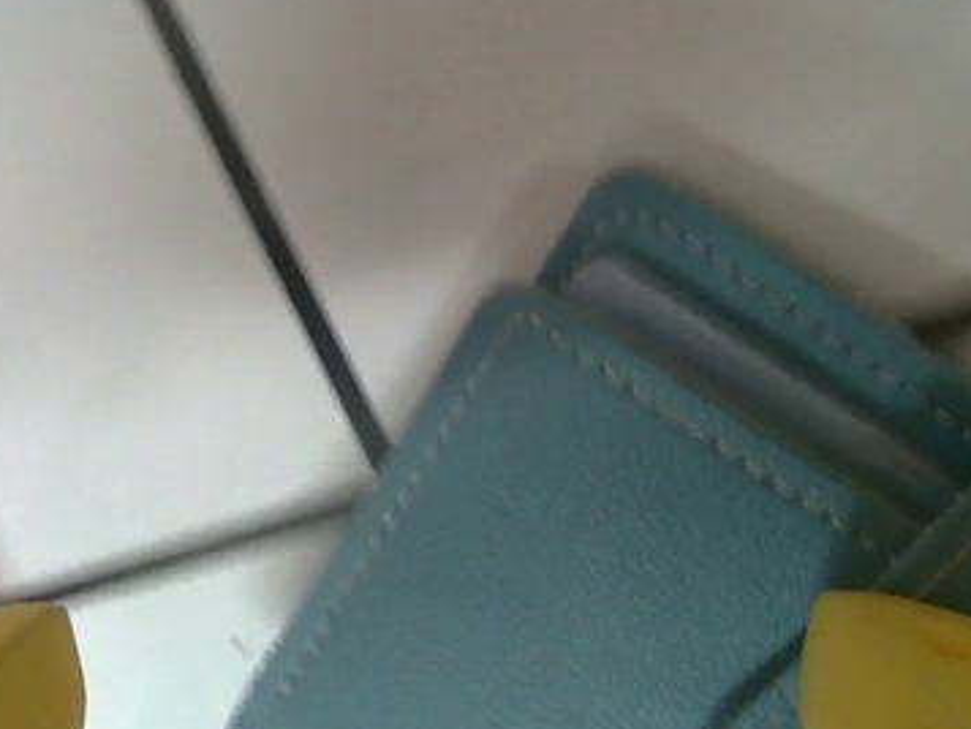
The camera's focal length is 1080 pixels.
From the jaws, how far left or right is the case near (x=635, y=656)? 2.1 cm right or so.
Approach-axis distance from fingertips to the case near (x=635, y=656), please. Estimated 1.3 cm.
